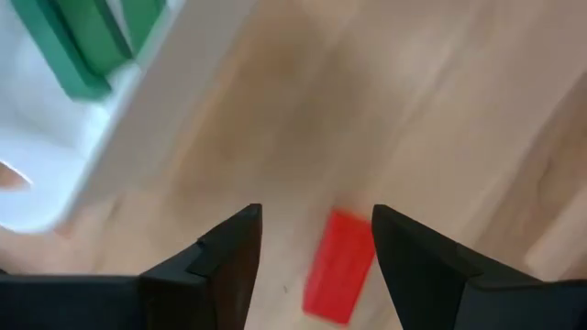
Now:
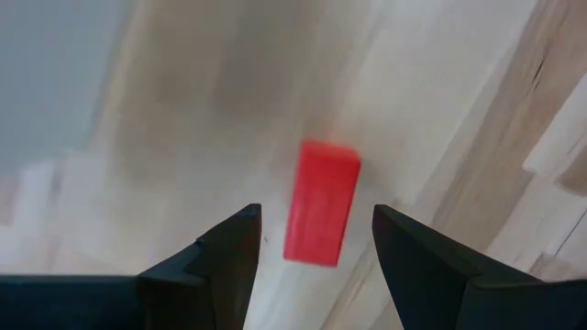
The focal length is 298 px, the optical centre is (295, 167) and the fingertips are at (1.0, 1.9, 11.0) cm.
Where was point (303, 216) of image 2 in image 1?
[324, 273]
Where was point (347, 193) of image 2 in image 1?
[365, 260]
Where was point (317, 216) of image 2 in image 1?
[340, 278]
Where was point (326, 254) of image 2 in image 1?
[341, 312]
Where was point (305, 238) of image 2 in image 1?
[324, 295]
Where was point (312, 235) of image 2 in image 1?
[330, 292]
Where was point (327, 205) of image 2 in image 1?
[350, 270]
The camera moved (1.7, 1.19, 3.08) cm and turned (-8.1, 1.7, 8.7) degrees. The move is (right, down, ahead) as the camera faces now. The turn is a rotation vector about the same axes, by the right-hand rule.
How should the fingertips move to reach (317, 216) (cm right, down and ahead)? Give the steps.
In image 1: (340, 278)
Lens distortion: small
With the camera's turn undone = (340, 278) rotated by (8.1, -1.7, -8.7) degrees = (342, 225)
Parallax in x = 342 - 317 = 25 px
Pixels from centre = 342 - 295 = 47 px
Depth = (focal length * move right - pixels from centre * move ahead) / parallax = (298 * 1.7 - 47 * 3.08) / 25 = (506.6 - 144.76) / 25 = 361.84 / 25 = 14.5 cm
Right of the camera = (x - centre x) * depth / focal length = (317 - 295) * 14.5 / 298 = 1.1 cm
Down from the camera = (y - centre y) * depth / focal length = (216 - 167) * 14.5 / 298 = 2.4 cm
Offset = (right, down, depth) - fingertips = (1.1, 2.4, 14.5) - (1.0, 1.9, 11.0) = (0.1, 0.5, 3.5) cm
Between the fingers? no
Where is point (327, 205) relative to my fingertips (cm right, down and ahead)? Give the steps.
In image 1: (350, 270)
Lens distortion: small
With the camera's turn undone = (350, 270) rotated by (8.1, -1.7, -8.7) degrees = (350, 216)
Parallax in x = 350 - 327 = 23 px
Pixels from centre = 350 - 295 = 55 px
Depth = (focal length * move right - pixels from centre * move ahead) / parallax = (298 * 1.7 - 55 * 3.08) / 23 = (506.6 - 169.4) / 23 = 337.2 / 23 = 14.7 cm
Right of the camera = (x - centre x) * depth / focal length = (327 - 295) * 14.7 / 298 = 1.6 cm
Down from the camera = (y - centre y) * depth / focal length = (205 - 167) * 14.7 / 298 = 1.9 cm
Offset = (right, down, depth) - fingertips = (1.6, 1.9, 14.7) - (1.0, 1.9, 11.0) = (0.6, 0.0, 3.7) cm
Between the fingers? no
